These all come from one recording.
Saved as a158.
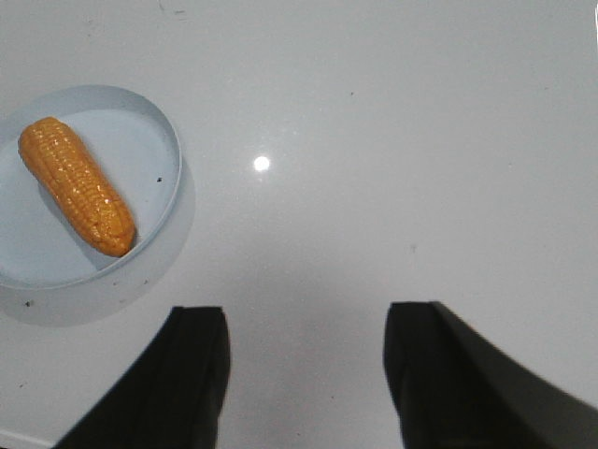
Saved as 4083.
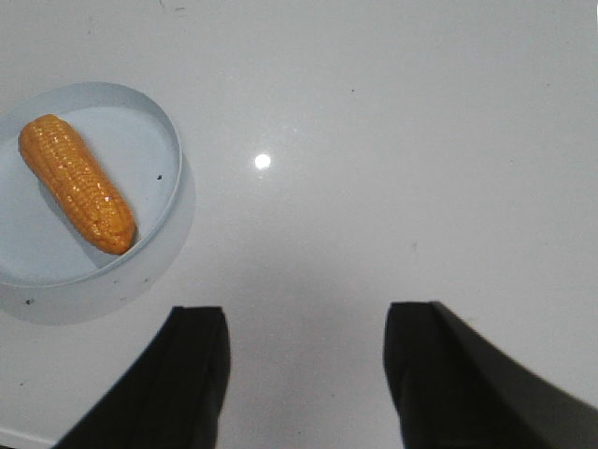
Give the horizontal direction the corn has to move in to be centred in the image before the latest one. right
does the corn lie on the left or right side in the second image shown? left
